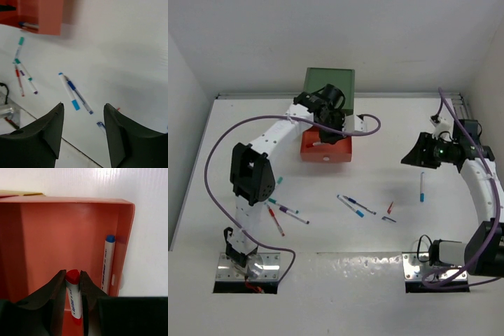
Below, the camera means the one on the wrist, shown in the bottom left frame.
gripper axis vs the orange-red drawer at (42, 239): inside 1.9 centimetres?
No.
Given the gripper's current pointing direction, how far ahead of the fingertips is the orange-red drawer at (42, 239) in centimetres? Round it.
7 centimetres.
